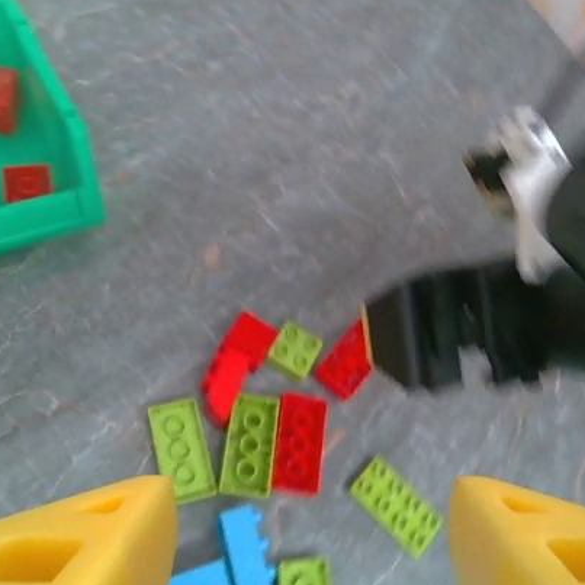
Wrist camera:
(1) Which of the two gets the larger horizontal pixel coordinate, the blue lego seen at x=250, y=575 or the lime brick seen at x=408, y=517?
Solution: the lime brick
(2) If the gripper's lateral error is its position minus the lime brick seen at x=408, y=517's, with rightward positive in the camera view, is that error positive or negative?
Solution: negative
